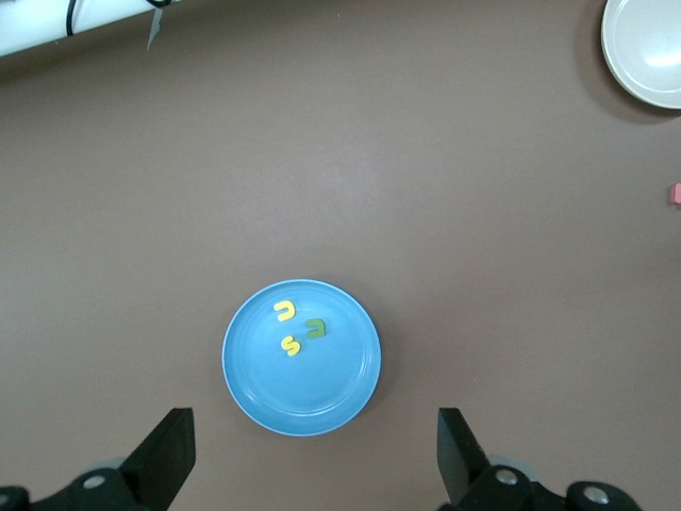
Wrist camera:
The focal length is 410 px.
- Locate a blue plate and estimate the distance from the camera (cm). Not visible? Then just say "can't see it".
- x=309, y=396, 52.9 cm
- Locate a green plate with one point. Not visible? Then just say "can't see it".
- can't see it
